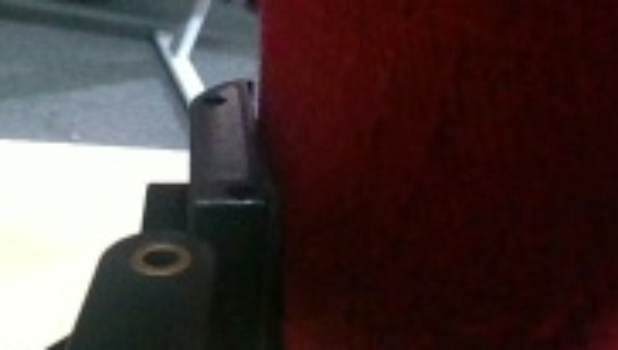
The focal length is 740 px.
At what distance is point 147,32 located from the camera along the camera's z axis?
198.5 centimetres

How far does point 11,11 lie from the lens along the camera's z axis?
68.75 inches

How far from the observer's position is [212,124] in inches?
4.03

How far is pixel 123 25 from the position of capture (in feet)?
6.434

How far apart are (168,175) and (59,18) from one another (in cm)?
145.3

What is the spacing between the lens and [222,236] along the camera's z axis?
86mm

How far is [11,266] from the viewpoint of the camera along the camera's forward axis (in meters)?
0.412

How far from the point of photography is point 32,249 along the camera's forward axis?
16.92 inches

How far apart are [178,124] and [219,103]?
1.608m

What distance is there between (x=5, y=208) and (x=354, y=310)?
16.36 inches

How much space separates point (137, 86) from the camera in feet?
5.689

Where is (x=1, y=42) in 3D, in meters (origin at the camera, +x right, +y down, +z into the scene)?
(-0.716, -0.307, 1.616)

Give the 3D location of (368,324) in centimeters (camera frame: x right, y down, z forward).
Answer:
(0.5, 1.5, 7.5)

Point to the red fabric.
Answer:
[575, 52]
